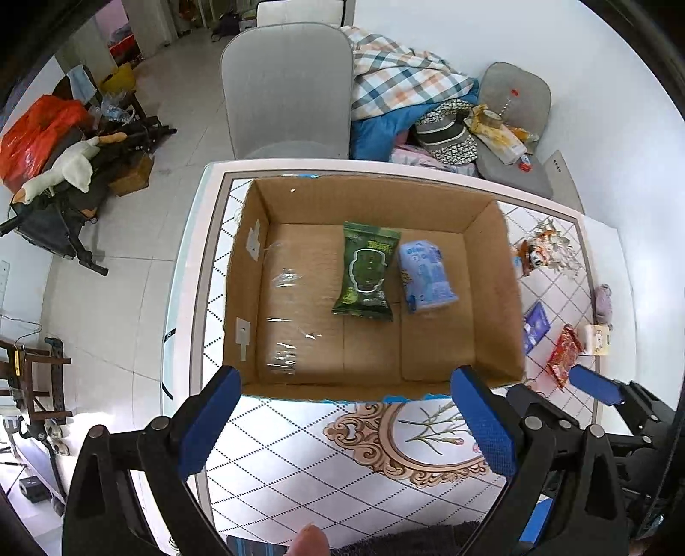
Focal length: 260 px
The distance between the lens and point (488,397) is 0.08 meters.
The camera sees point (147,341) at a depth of 0.99 meters.
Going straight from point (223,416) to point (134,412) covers 1.40 meters.
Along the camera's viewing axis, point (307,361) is 0.34 meters out.
